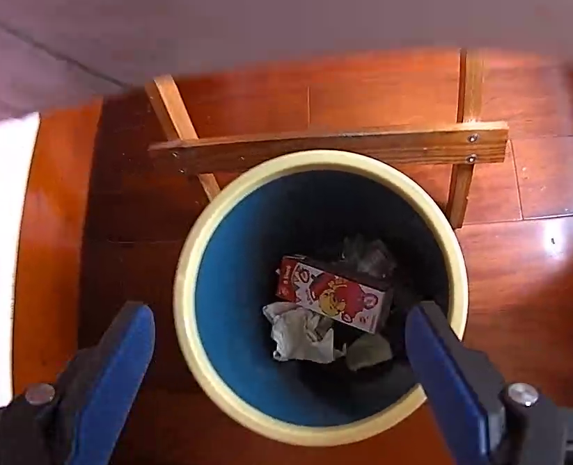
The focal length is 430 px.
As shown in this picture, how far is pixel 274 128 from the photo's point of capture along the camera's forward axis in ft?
2.127

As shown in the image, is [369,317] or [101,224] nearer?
[369,317]

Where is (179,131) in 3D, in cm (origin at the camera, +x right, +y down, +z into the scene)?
(-12.8, -11.9, 48.7)

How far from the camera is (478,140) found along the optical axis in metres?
0.399

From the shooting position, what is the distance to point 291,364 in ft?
1.566

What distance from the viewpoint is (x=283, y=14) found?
60 mm

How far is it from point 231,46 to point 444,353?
0.082 meters

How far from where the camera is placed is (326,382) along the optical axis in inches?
17.67

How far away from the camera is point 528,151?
52.8 centimetres

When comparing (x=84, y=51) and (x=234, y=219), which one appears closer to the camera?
(x=84, y=51)

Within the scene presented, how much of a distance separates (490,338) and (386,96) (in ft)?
1.248

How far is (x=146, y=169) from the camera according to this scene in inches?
27.23

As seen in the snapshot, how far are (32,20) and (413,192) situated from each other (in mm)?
297

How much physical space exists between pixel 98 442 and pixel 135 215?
643 millimetres

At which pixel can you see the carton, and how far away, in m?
[335,295], 0.475 m

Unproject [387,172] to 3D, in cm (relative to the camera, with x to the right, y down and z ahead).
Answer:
(8.0, -4.7, 32.7)

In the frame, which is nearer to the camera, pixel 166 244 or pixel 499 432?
pixel 499 432

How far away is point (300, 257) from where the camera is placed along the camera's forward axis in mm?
510
